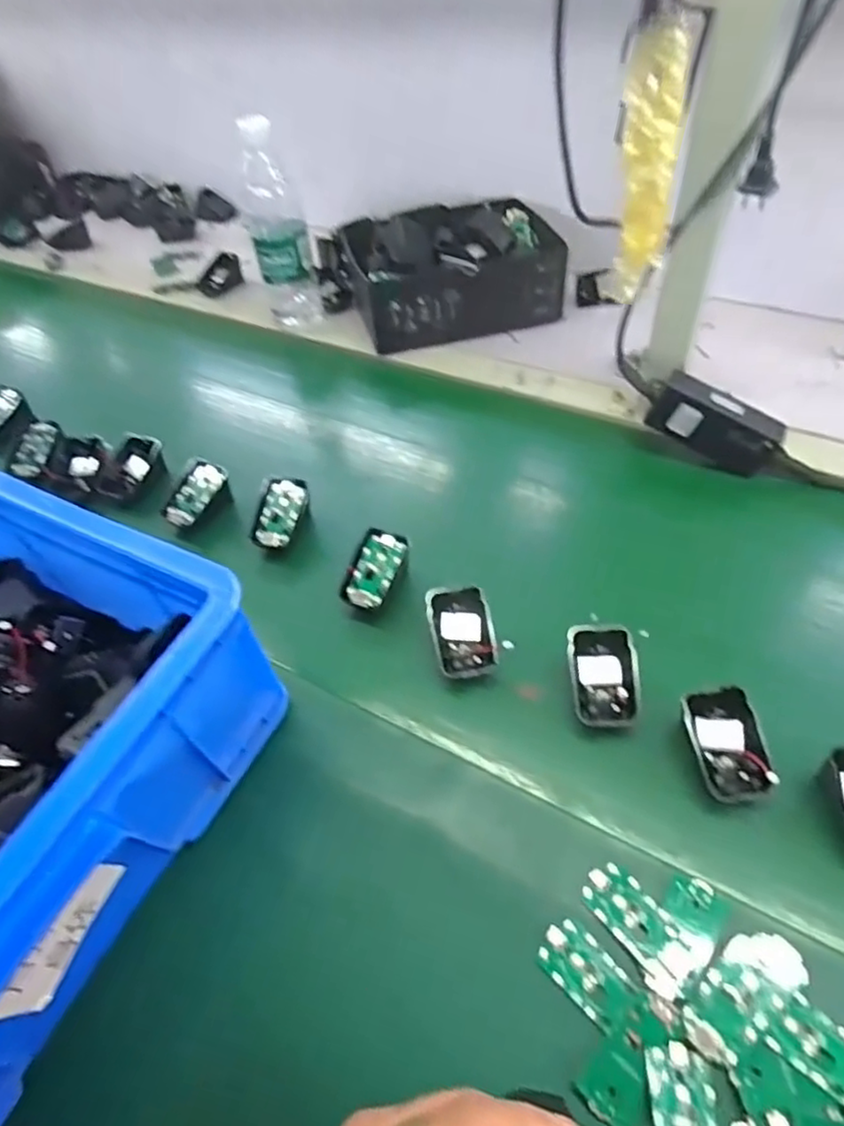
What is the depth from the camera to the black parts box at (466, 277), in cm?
79.8
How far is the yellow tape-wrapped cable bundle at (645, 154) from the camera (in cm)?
19.8
